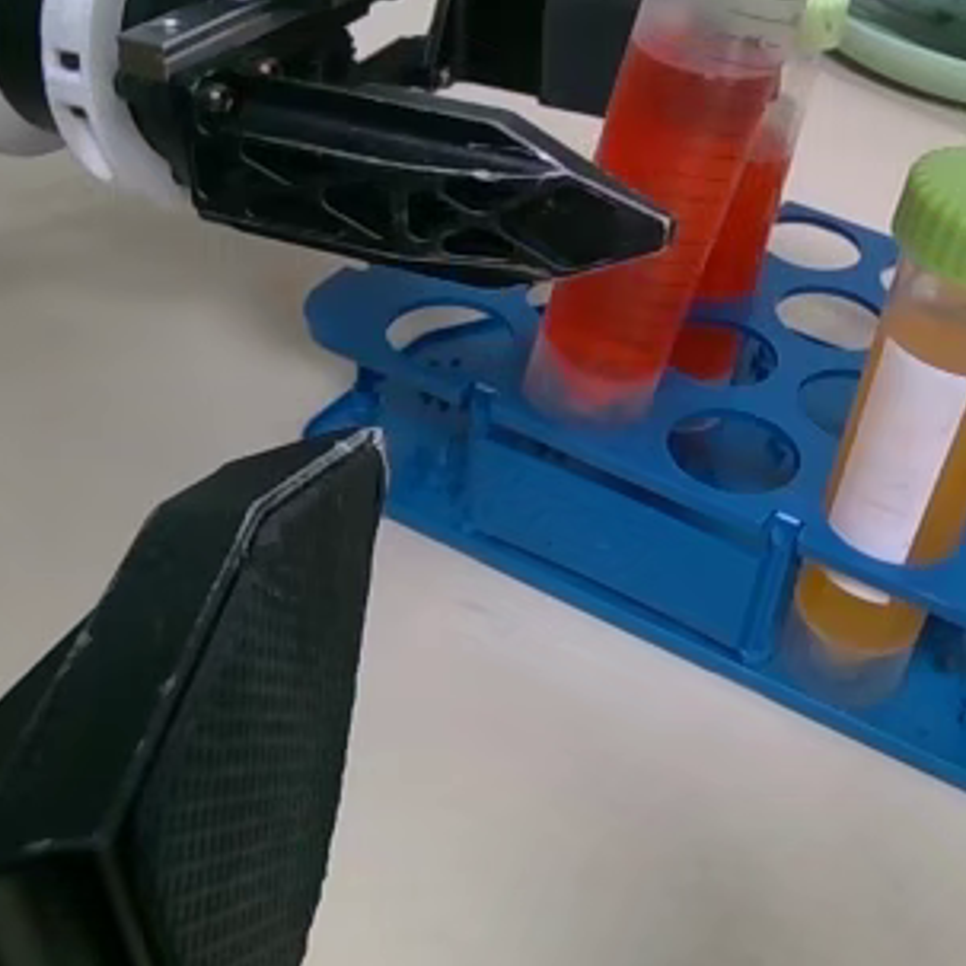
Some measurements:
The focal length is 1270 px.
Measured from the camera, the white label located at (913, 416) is 8 inches away.
